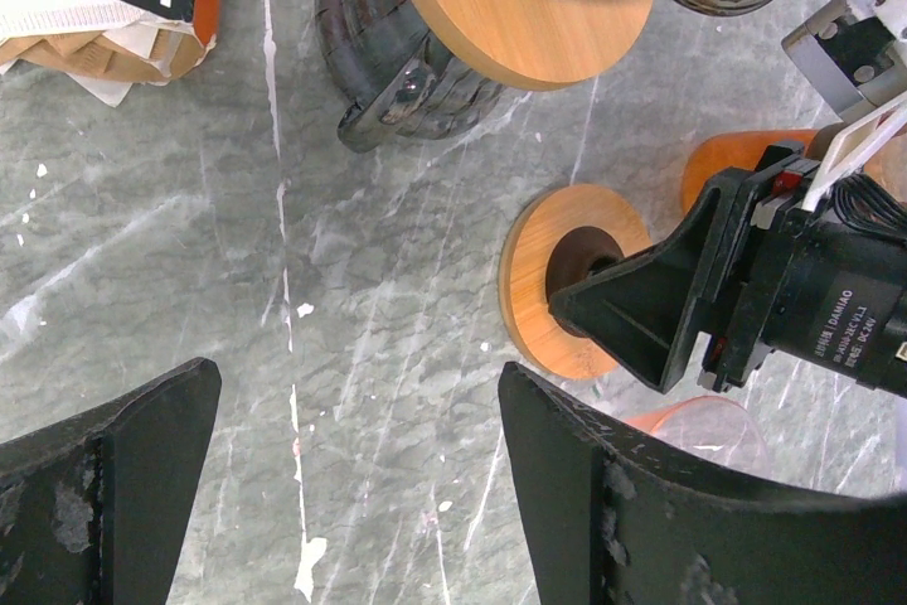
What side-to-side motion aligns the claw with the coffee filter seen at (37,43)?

Probably 12.5 cm to the left.

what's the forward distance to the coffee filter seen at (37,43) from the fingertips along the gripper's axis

That'd be 12.4 cm.

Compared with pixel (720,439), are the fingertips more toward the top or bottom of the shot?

The fingertips are nearer the top of the shot than pixel (720,439).

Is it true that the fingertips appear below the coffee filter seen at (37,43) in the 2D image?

Yes.

